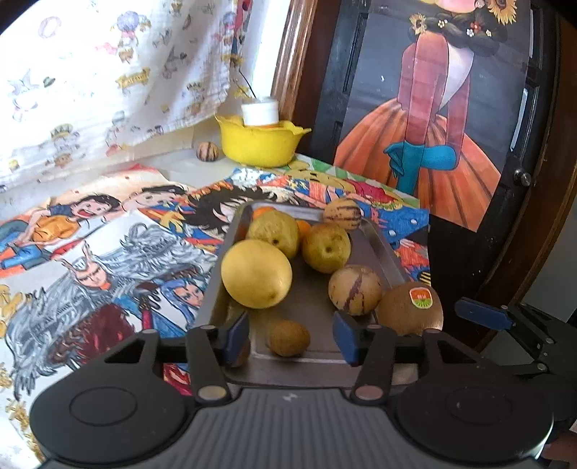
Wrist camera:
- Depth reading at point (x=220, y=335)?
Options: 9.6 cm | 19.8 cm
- 9.6 cm
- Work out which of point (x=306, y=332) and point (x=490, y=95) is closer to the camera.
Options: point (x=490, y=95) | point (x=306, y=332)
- point (x=306, y=332)
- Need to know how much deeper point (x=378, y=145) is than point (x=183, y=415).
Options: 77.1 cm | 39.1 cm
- 77.1 cm
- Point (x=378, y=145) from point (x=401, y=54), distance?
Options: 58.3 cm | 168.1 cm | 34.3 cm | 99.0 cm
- 34.3 cm
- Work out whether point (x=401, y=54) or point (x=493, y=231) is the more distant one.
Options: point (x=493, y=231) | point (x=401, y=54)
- point (x=493, y=231)
